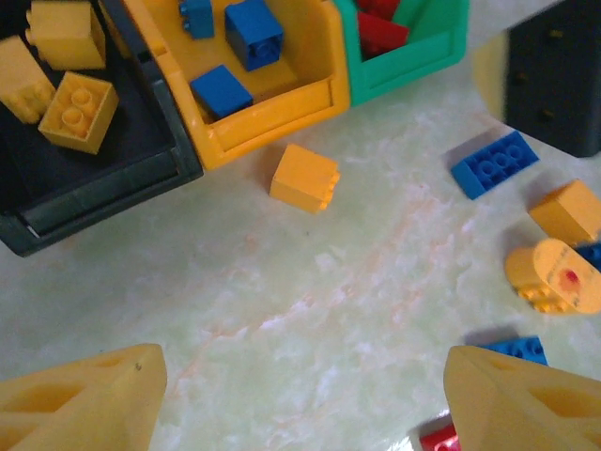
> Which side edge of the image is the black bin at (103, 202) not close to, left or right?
right
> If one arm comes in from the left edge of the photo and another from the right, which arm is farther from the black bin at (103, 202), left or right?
right
